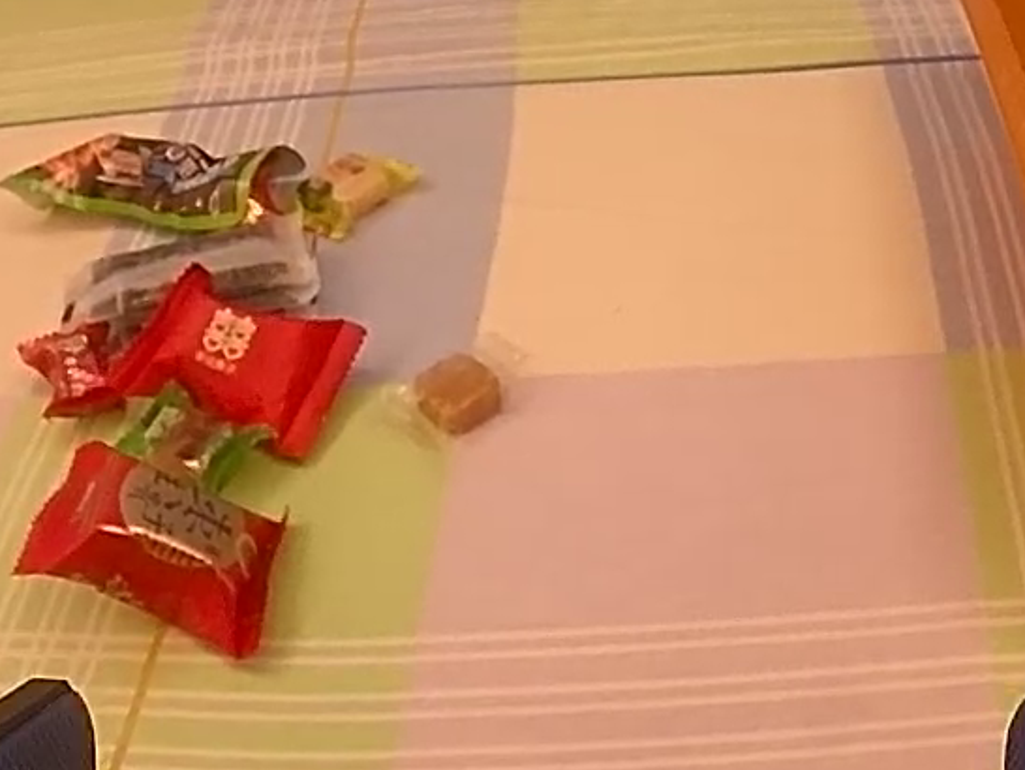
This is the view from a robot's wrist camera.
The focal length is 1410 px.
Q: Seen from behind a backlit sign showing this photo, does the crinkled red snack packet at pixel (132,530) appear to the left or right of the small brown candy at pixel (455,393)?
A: Right.
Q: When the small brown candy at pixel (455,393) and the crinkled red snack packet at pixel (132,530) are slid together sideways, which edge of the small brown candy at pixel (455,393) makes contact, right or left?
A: Left.
